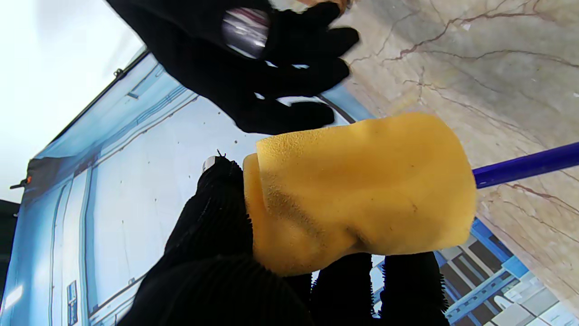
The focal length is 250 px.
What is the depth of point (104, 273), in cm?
59.2
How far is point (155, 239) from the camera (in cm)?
58.6
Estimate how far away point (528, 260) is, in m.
0.316
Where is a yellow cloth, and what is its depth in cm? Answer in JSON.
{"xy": [360, 187], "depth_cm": 7.6}
